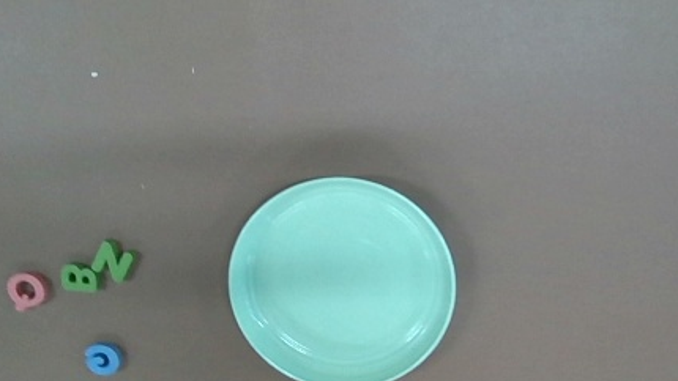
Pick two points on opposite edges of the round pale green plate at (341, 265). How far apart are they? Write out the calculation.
True span: about 19.7 cm
Edges: (229, 284), (454, 284)
Span in the image = 454 - 229 = 225 px
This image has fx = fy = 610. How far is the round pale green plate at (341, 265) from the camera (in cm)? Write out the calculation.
Depth = focal length * true span / span in the image = 610 * 19.7 / 225 = 53.4 cm
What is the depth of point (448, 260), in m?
0.530
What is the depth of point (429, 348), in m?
0.554
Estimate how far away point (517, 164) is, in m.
0.532
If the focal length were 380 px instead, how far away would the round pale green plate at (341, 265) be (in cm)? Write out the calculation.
Depth = focal length * true span / span in the image = 380 * 19.7 / 225 = 33.3 cm
